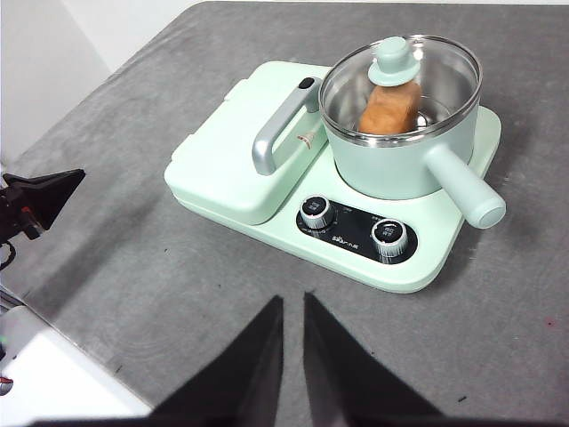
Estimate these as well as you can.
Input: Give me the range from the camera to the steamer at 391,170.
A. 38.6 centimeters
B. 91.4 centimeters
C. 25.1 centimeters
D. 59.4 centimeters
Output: A.
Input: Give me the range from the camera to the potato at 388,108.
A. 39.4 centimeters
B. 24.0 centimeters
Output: A.
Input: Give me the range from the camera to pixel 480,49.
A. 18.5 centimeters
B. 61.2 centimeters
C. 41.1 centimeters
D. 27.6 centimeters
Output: B.
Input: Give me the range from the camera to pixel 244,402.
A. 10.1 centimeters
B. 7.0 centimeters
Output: B.
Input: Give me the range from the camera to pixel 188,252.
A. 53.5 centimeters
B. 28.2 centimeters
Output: A.
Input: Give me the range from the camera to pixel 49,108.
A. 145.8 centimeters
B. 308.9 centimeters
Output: A.
